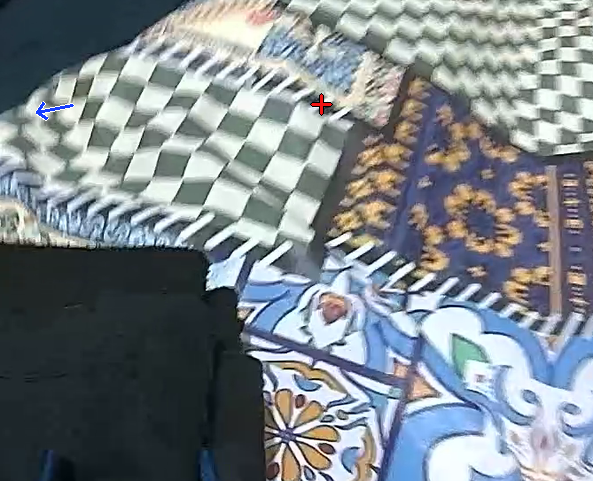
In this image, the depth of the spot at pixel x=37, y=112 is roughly 251 mm.
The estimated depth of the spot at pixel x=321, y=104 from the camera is 262 mm.
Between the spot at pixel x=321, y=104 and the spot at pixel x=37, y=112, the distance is 140 mm.
